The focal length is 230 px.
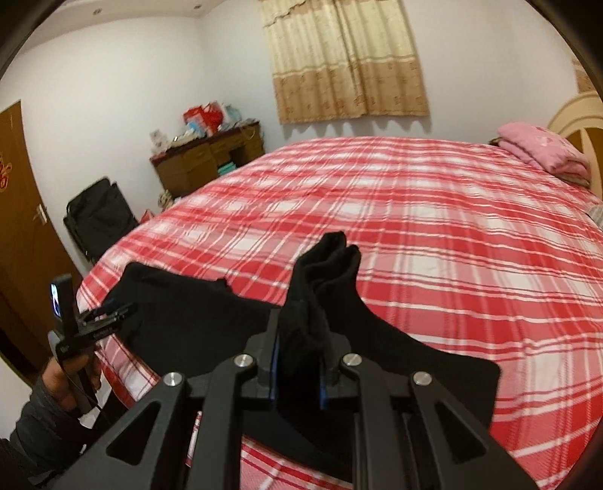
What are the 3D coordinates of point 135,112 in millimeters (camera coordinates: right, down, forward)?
(-1603, -1460, 1573)

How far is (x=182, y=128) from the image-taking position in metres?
2.088

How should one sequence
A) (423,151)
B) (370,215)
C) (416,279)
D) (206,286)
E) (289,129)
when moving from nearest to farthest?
(416,279) → (206,286) → (370,215) → (423,151) → (289,129)

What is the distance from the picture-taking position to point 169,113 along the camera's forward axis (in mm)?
1902

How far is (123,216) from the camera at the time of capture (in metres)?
1.592

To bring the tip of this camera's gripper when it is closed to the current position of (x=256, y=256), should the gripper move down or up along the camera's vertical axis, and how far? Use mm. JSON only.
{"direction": "up", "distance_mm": 39}

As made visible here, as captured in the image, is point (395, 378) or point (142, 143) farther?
point (142, 143)

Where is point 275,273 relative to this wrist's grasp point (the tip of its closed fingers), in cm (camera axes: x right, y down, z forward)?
(-3.0, -1.1, 22.6)

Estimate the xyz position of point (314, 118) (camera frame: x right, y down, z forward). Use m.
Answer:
(0.202, -1.437, 2.074)

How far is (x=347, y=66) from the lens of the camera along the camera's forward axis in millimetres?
1538

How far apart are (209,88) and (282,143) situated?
1.271m

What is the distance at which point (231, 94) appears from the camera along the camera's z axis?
2295mm

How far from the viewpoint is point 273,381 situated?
7.0 cm

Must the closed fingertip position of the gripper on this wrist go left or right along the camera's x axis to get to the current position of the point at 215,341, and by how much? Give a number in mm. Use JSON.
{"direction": "left", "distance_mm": 100}

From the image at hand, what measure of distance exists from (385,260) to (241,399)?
1.007 ft

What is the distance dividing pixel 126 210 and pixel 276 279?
1.990m

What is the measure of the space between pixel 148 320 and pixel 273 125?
2636 millimetres

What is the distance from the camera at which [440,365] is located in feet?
0.556

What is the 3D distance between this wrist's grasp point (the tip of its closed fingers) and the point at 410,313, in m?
0.175

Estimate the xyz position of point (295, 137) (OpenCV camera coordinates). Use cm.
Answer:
(0.8, -135.8, 236.2)

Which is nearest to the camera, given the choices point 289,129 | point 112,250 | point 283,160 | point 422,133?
point 112,250

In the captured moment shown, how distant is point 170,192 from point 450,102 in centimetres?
283.7

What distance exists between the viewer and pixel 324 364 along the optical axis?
77mm

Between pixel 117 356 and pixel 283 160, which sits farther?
pixel 283 160

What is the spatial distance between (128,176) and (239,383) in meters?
2.439

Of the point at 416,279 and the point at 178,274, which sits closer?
the point at 416,279

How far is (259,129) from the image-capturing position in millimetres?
2421
